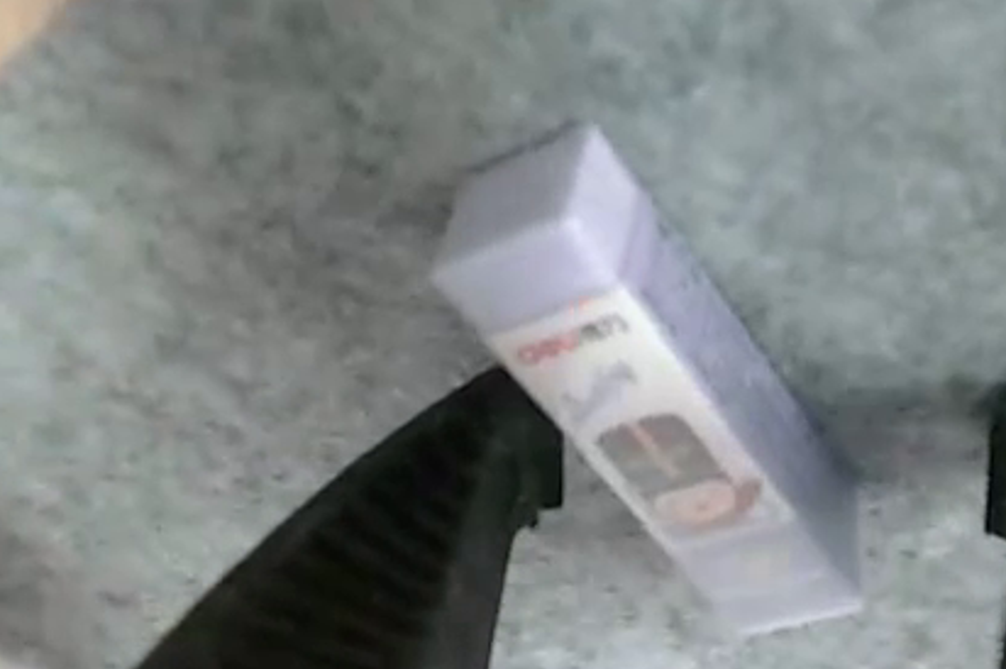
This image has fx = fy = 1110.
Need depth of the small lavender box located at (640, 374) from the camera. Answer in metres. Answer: From the lens, the small lavender box located at (640, 374) is about 0.111 metres away.
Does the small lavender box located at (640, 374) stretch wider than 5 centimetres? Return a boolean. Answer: false
